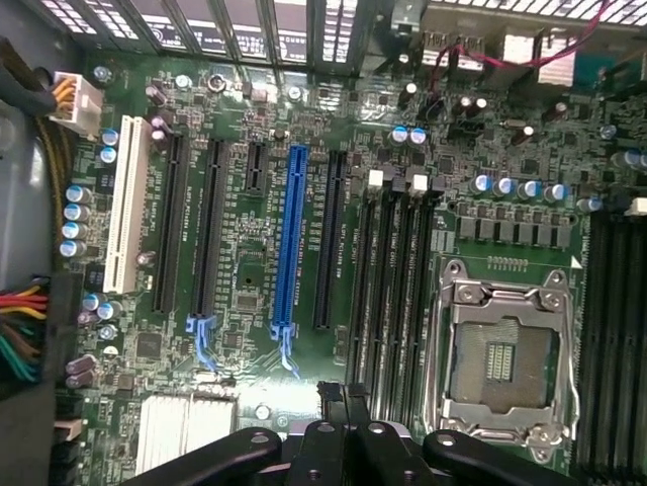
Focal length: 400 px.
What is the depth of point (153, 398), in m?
0.20
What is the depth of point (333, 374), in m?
0.21
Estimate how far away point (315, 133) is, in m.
0.21
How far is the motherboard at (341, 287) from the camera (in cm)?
20.9
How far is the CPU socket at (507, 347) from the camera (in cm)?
20.8
